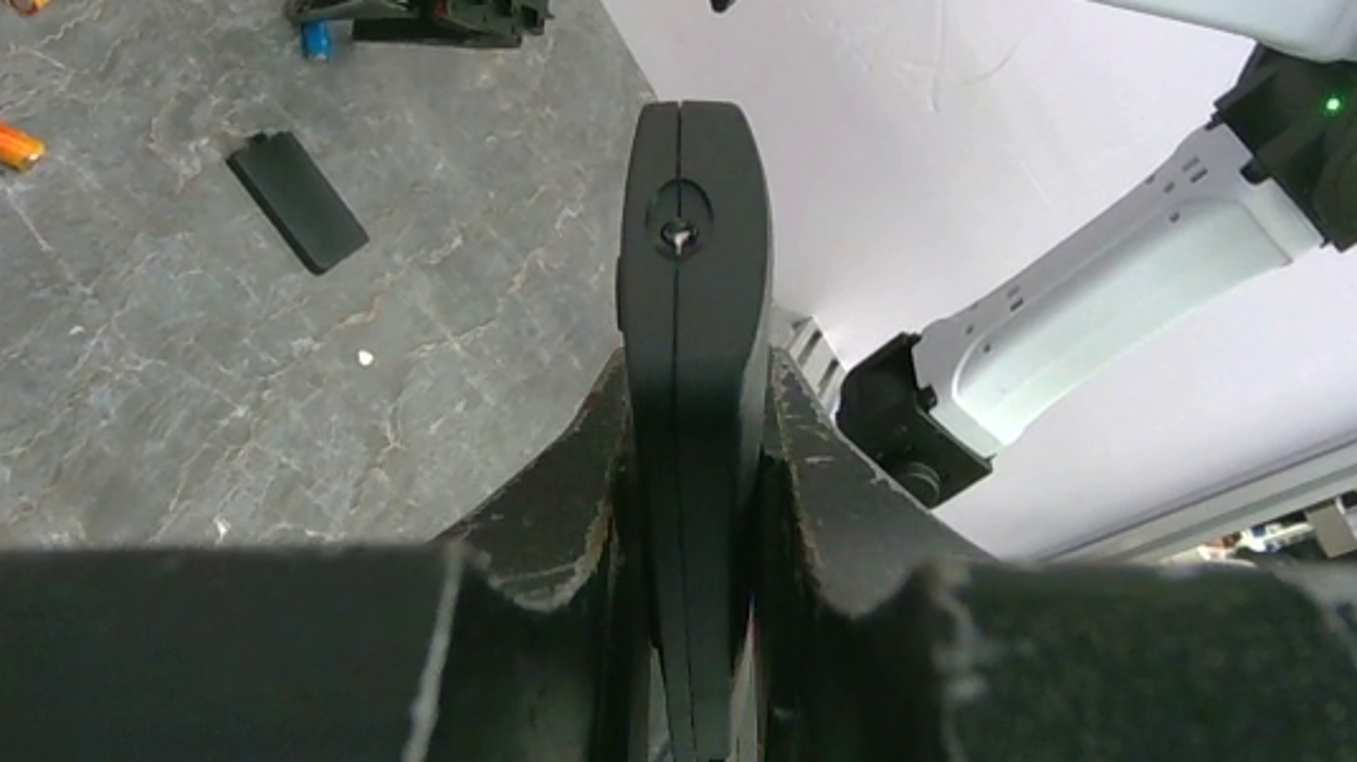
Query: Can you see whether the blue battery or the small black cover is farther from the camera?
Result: the blue battery
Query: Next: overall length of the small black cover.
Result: about 2.3 inches
